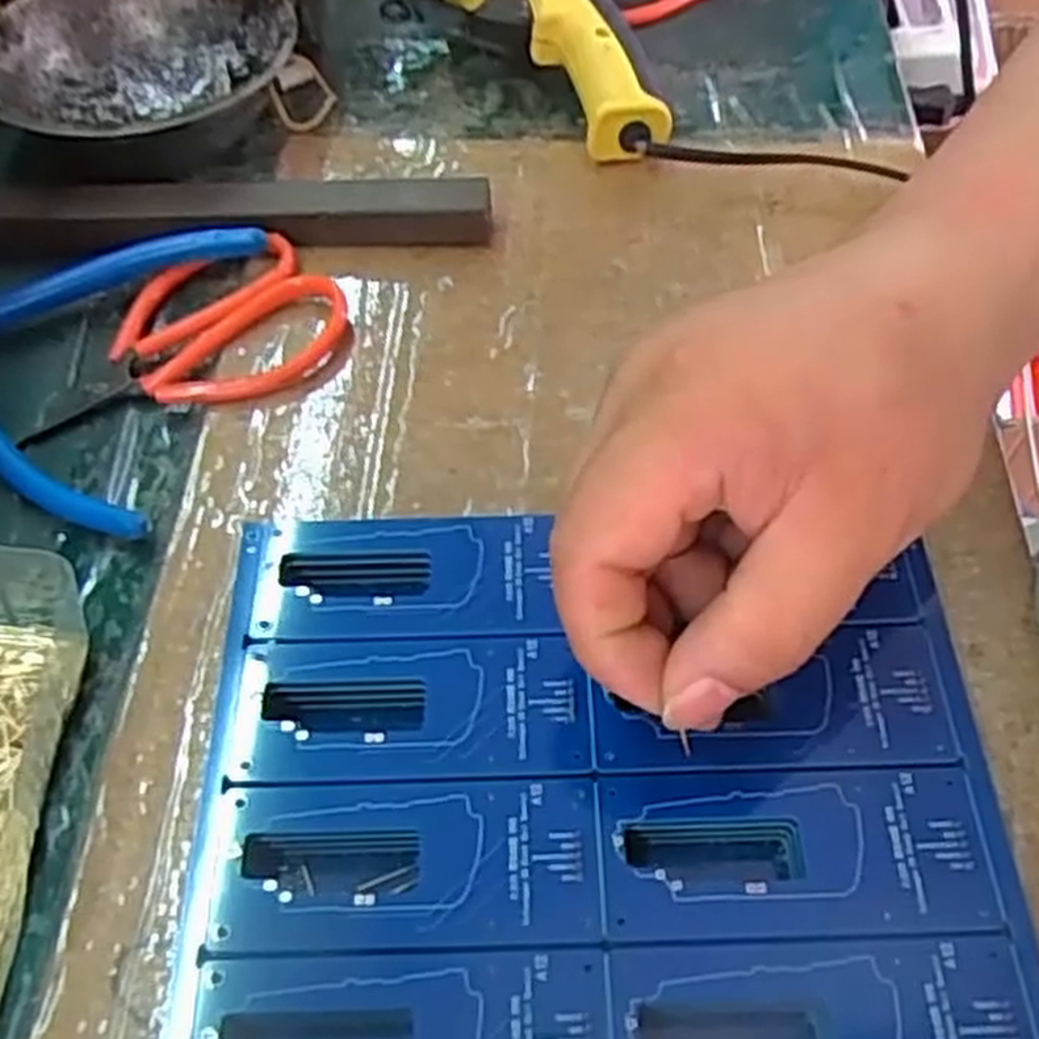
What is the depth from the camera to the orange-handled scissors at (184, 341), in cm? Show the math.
Edges: (19, 442), (352, 324)
Real span parallel to the image plane ≈ 12.2 cm
Span in pixels = √((352 - 19)² + (442 - 324)²) = 353 px
Focal length ≈ 1040 px
Depth = focal length × real span / span in pixels = 1040 × 12.2 / 353 = 35.9 cm
